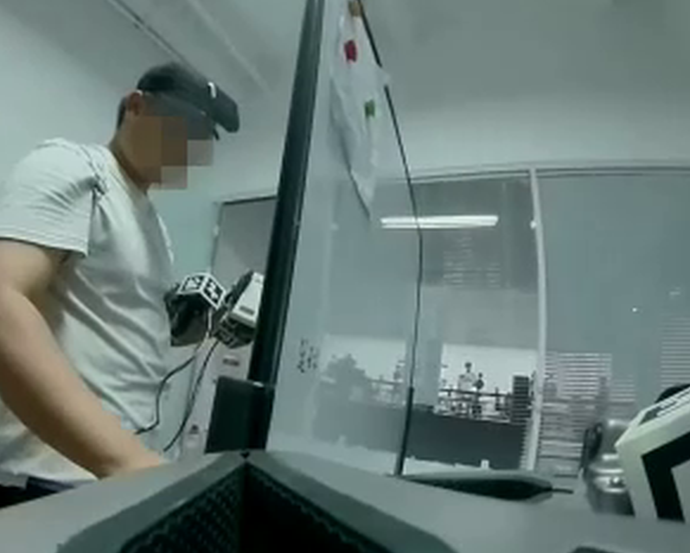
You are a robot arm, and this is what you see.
What's the range from the camera to pixel 20,131, in centimeters?
Answer:
Approx. 126 cm.
In this picture, how far from the camera is pixel 449,290, in centimeters?
Answer:
Approx. 202 cm.
Tell me the distance from the viewpoint to pixel 262,181. Use centimeters.
Answer:
Approx. 252 cm.
Compare the depth of pixel 224,172 and pixel 558,297. Which is farther?
Answer:
Pixel 224,172.
What's the camera depth reading for pixel 539,36, in centimeters?
Answer:
Approx. 214 cm.
In this picture, how far from the camera is pixel 534,34, in centimeters?
Answer:
Approx. 215 cm.
